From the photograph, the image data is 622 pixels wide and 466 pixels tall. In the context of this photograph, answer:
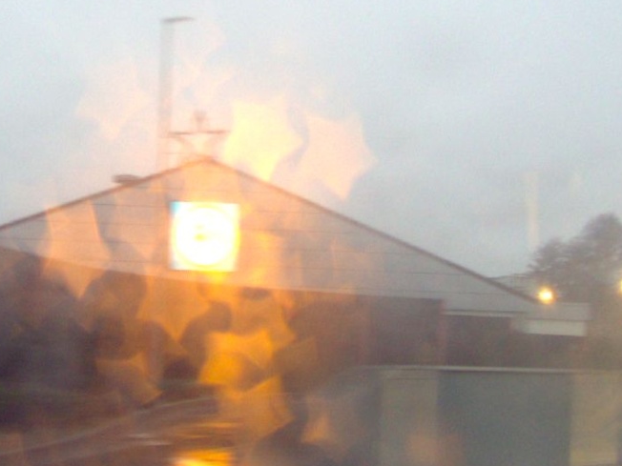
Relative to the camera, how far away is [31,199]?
3354 cm

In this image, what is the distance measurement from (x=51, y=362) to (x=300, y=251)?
22103mm

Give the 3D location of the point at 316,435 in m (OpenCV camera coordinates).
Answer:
(0.02, 0.72, 3.49)

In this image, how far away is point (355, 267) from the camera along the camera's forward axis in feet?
120

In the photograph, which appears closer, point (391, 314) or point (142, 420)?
point (142, 420)

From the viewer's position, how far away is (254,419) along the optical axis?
945 inches

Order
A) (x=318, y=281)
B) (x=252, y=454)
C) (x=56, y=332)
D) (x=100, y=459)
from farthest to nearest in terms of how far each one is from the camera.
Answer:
(x=318, y=281)
(x=252, y=454)
(x=56, y=332)
(x=100, y=459)

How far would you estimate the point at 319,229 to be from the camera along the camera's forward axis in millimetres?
36305

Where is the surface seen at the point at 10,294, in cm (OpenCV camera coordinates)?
(-579, 109, 1760)

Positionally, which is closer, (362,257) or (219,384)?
(219,384)

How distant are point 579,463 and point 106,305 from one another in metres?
12.7

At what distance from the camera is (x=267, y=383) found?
24.2 metres

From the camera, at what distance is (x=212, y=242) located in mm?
34933

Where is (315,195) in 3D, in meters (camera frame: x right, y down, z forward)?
(0.04, -1.30, 36.31)

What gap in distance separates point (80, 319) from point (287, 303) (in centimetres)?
1410

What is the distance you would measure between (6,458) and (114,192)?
24.8 m

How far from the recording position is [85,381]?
17144mm

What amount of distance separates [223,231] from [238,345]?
11.9 meters

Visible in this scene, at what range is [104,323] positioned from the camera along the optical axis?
15.7 m

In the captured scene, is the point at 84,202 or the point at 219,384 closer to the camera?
the point at 219,384

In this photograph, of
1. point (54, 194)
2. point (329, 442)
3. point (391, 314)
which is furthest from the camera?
point (54, 194)

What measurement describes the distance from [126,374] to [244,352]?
540 cm

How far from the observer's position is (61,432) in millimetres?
11823
